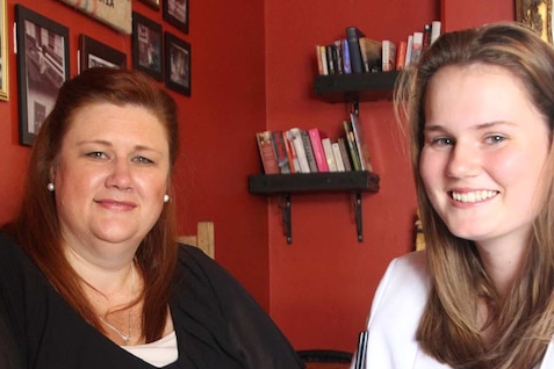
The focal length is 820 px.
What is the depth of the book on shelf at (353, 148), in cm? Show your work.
Opposite edges: (345, 119), (357, 170)
Real span ≈ 28.6 cm
Span in the image = √((357 − 345)² + (170 − 119)²) = 52 px
Depth = focal length × real span / span in the image = 820 × 28.6 / 52 = 451.0 cm
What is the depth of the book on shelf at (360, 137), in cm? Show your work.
Opposite edges: (353, 111), (368, 170)
Real span ≈ 33.6 cm
Span in the image = √((368 − 353)² + (170 − 111)²) = 61 px
Depth = focal length × real span / span in the image = 820 × 33.6 / 61 = 451.7 cm
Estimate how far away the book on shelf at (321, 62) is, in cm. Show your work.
Opposite edges: (319, 45), (323, 75)
Real span ≈ 17.0 cm
Span in the image = √((323 − 319)² + (75 − 45)²) = 30 px
Depth = focal length × real span / span in the image = 820 × 17.0 / 30 = 464.7 cm
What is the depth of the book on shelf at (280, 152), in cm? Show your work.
Opposite edges: (276, 131), (287, 173)
Real span ≈ 24.2 cm
Span in the image = √((287 − 276)² + (173 − 131)²) = 43 px
Depth = focal length × real span / span in the image = 820 × 24.2 / 43 = 461.5 cm
